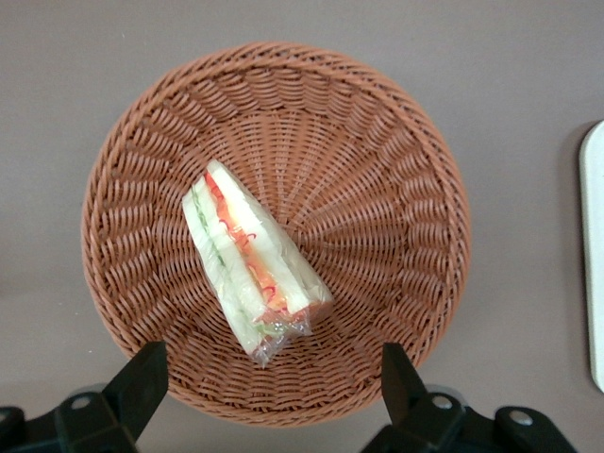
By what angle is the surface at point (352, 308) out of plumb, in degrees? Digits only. 89
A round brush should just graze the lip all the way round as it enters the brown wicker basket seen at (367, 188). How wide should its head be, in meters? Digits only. 0.274
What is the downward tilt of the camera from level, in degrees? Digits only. 83
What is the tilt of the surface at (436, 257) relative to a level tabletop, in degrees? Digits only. 66
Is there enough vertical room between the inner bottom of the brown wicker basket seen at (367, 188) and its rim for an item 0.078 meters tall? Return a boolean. False
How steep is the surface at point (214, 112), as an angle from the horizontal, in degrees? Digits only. 64
